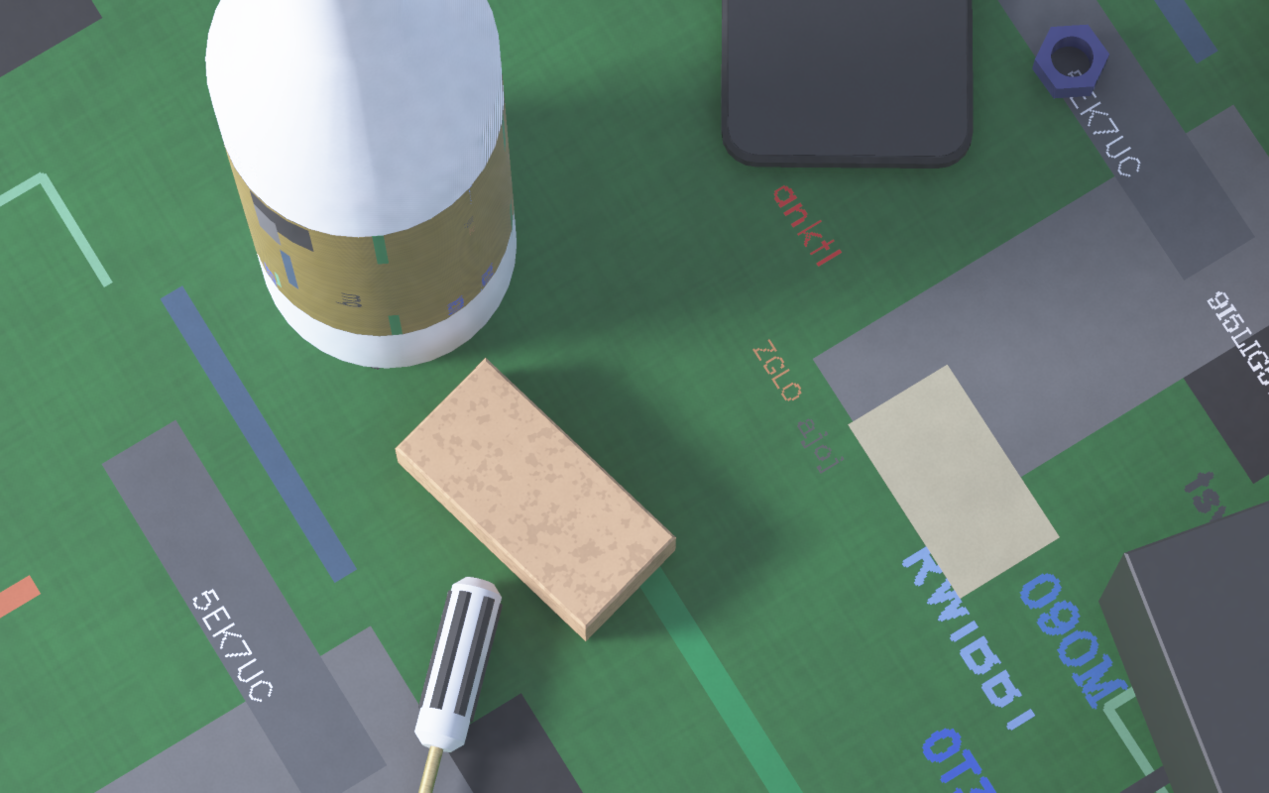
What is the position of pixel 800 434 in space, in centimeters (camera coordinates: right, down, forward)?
(4.9, 1.1, 139.9)

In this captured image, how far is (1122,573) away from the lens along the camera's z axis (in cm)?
132.9

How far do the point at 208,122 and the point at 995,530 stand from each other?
0.263m

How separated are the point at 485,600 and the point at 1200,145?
0.254m

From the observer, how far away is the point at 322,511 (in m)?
1.393

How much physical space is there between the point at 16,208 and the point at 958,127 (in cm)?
28.0

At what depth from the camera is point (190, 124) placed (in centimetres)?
142.0

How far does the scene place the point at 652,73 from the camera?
1.423 meters

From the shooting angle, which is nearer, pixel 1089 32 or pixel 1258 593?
pixel 1258 593

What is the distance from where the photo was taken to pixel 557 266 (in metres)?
1.410

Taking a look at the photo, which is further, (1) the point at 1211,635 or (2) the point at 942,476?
(2) the point at 942,476

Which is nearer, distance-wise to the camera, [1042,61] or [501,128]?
[501,128]

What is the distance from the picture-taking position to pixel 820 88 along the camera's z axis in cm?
141.4

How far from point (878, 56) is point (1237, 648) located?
0.727 feet

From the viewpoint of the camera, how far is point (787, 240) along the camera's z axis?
1.412 metres

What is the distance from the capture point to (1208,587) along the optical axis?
1313 mm

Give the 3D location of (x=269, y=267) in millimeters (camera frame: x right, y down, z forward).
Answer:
(-103, -37, 1349)
